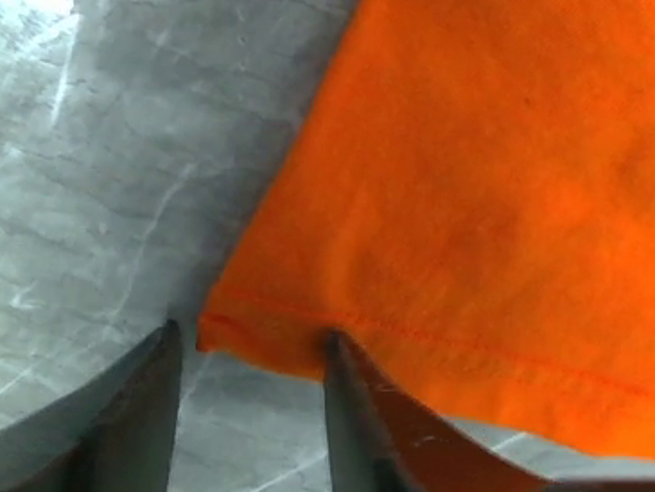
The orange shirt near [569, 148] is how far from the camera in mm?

129 mm

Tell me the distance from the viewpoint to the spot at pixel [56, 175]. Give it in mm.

125 mm

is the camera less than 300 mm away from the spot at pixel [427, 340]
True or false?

True

